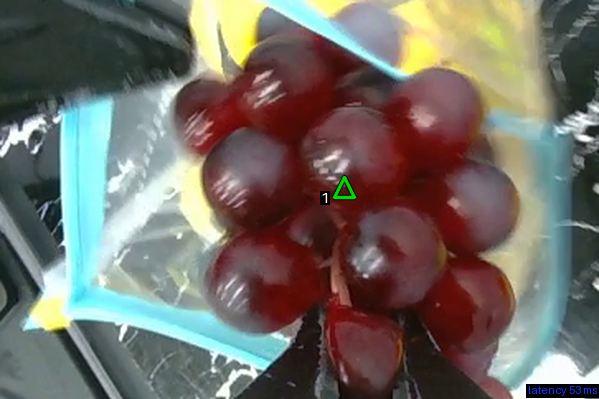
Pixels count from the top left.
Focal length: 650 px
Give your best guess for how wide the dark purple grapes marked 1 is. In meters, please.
The dark purple grapes marked 1 is approximately 0.019 m in width.
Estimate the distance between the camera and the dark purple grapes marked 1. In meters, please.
From the lens, the dark purple grapes marked 1 is about 0.118 m away.
